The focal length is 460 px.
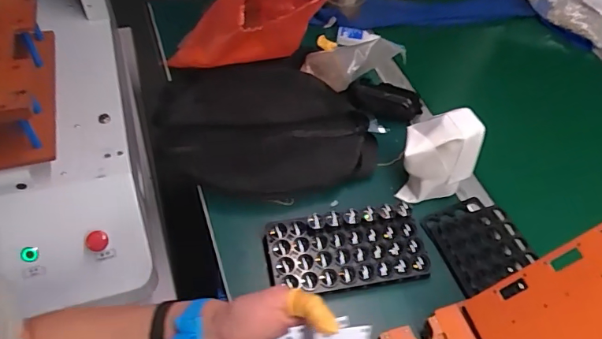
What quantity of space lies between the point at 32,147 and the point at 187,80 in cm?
24.2

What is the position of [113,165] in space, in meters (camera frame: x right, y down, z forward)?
(-0.268, -0.005, 0.656)

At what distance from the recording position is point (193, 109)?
66.7cm

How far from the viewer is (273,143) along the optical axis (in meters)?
0.653

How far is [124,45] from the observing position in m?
1.110

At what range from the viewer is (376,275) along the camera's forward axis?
55.6 cm

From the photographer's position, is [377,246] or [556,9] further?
[556,9]

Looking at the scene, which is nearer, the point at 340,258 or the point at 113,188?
the point at 340,258

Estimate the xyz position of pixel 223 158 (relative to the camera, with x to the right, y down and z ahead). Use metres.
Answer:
(-0.111, -0.015, 0.655)

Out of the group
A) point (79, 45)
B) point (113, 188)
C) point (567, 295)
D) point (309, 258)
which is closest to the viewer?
point (567, 295)

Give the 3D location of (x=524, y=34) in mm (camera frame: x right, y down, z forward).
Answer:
(449, -271, 920)

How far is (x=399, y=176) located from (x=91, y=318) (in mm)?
436

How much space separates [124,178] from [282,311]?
0.378 metres

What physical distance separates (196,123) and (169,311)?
1.000 feet

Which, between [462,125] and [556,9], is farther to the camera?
[556,9]

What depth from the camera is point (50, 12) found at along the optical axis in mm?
836

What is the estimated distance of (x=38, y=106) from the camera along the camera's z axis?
2.072 ft

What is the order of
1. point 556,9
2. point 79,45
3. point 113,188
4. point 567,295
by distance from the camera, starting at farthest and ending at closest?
point 556,9, point 79,45, point 113,188, point 567,295

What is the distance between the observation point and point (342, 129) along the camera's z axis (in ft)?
2.144

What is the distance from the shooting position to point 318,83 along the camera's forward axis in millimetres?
700

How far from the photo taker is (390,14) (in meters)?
0.891

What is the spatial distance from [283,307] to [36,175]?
0.431 meters

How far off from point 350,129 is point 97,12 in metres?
0.530
